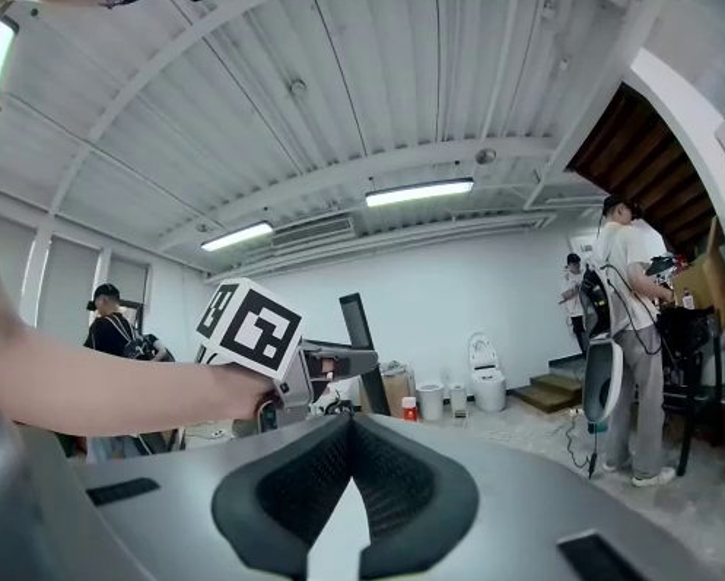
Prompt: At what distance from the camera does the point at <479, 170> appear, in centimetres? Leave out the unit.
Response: 372.7

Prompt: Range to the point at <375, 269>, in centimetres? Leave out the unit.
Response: 552.3

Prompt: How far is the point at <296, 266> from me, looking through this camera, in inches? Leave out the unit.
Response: 232.5

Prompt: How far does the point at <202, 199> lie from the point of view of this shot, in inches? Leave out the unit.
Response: 139.8

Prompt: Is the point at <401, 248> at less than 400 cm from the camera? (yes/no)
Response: no

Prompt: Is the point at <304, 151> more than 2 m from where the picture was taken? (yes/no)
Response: yes

